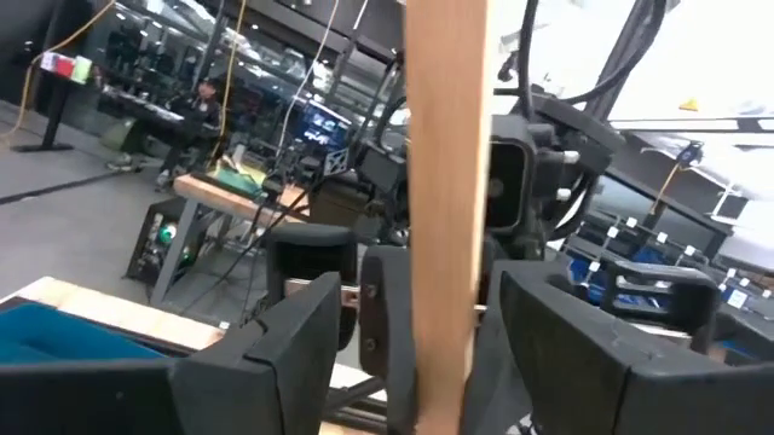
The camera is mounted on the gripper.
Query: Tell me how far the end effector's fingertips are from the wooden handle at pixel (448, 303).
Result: 1 centimetre.
